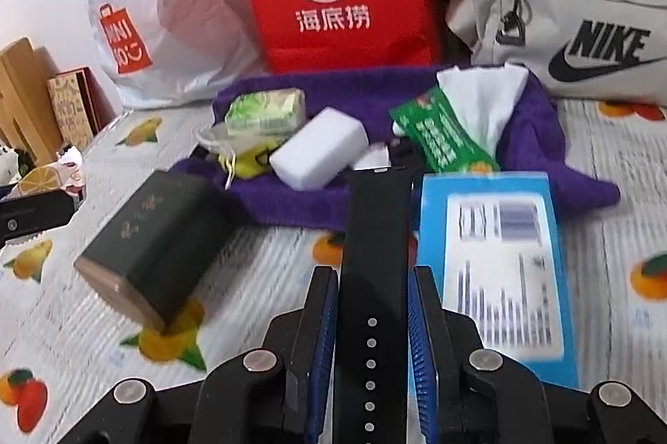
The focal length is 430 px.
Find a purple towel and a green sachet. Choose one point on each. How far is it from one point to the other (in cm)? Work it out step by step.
Purple towel: at (534, 141), depth: about 34.7 cm
Green sachet: at (430, 123), depth: about 39.6 cm
Difference in the image plane: about 8.7 cm
Depth difference = 39.6 - 34.7 = 4.9 cm
Total distance = sqrt(difference in the image plane^2 + depth difference^2) = sqrt(8.7^2 + 4.9^2) = 10.0 cm
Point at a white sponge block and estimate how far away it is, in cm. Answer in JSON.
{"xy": [330, 141], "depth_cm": 37.9}
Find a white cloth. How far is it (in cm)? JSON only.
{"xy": [484, 98], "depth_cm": 38.6}
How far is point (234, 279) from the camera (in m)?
0.326
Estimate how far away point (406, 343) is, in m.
0.111
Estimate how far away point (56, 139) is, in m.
0.871
